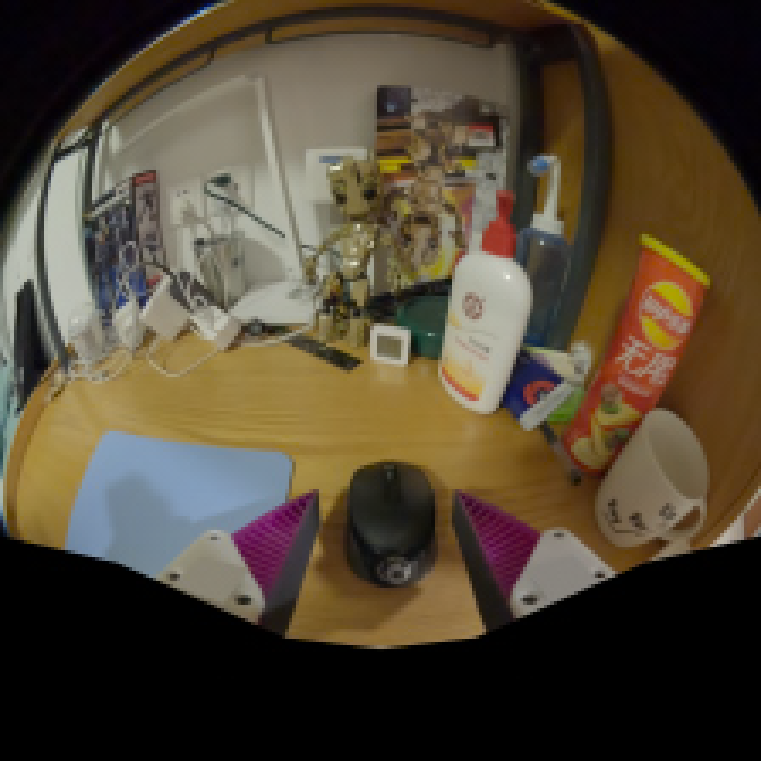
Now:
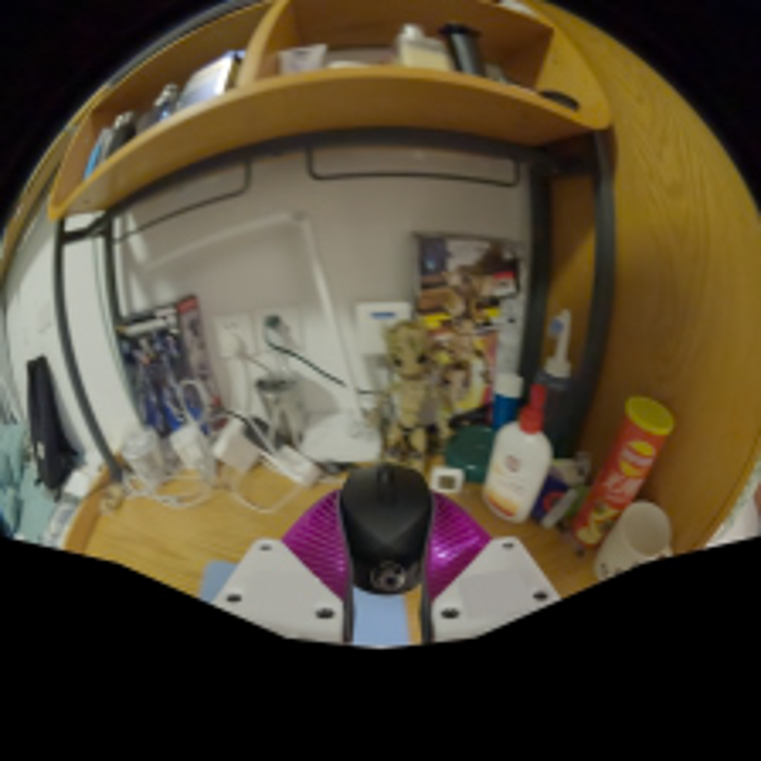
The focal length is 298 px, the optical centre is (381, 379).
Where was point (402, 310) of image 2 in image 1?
[356, 155]
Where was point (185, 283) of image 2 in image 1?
[148, 163]
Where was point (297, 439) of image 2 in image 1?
[228, 301]
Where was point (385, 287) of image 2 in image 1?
[344, 139]
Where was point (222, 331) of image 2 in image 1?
[174, 199]
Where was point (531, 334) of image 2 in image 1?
[519, 205]
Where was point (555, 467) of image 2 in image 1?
[543, 355]
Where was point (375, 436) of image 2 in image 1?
[314, 295]
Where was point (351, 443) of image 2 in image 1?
[287, 304]
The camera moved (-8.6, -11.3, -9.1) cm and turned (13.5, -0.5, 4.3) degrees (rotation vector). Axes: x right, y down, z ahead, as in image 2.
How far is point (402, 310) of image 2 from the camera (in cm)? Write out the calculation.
Same point in image 1: (356, 155)
Lens distortion: too large to triangulate
Estimated depth ≈ 48.3 cm
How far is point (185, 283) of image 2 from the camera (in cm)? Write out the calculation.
Same point in image 1: (148, 163)
Lens distortion: too large to triangulate
Estimated depth ≈ 47.4 cm
